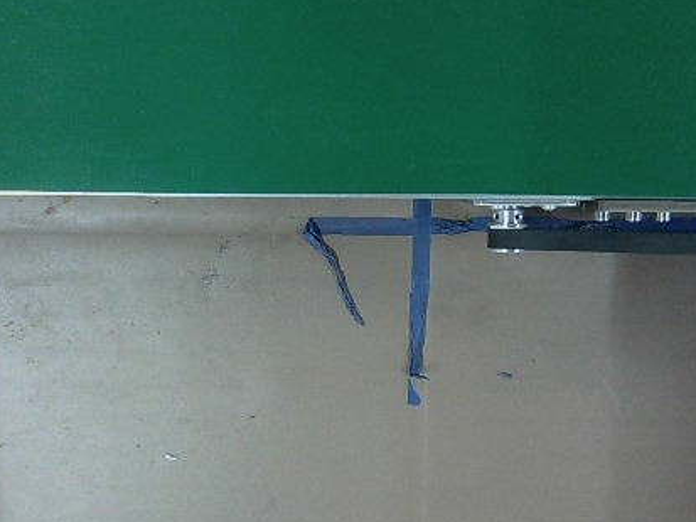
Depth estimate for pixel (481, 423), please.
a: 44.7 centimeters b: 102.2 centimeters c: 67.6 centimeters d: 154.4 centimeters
a
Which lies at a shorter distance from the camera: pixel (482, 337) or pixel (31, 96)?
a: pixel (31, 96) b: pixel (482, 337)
a
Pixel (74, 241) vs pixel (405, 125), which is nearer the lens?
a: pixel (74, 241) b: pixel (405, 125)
b
